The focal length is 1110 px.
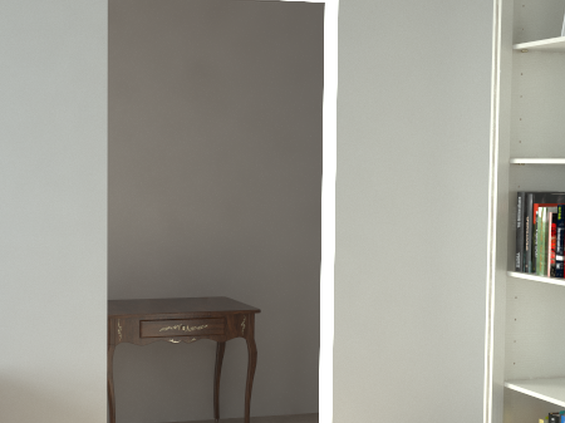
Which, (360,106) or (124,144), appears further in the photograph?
(124,144)

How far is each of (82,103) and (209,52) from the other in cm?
194

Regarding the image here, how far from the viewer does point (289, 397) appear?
608 centimetres

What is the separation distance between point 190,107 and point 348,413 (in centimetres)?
206

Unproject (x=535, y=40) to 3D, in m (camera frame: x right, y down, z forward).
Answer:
(0.91, -0.62, 4.17)

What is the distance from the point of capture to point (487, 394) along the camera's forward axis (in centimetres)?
418

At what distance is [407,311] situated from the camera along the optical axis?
4478mm

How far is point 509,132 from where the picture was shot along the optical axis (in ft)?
13.5

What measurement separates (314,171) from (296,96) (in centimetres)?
42

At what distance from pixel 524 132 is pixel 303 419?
7.87 feet

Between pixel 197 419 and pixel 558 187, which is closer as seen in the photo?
pixel 558 187

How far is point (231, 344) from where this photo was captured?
5939 mm

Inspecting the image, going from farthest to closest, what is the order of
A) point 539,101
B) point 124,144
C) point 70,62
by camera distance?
point 124,144
point 539,101
point 70,62

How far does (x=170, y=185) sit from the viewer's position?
18.9 ft

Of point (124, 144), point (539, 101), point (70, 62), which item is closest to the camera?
point (70, 62)

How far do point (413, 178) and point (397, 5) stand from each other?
677mm

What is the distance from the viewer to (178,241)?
5.80 m

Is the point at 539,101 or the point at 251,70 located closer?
the point at 539,101

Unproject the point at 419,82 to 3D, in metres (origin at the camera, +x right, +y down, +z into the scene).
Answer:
(0.53, -0.51, 4.46)

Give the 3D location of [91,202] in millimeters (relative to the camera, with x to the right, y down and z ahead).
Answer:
(-691, -32, 3979)

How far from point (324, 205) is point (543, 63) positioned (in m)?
0.97

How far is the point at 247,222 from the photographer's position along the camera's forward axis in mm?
5942

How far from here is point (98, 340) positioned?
158 inches
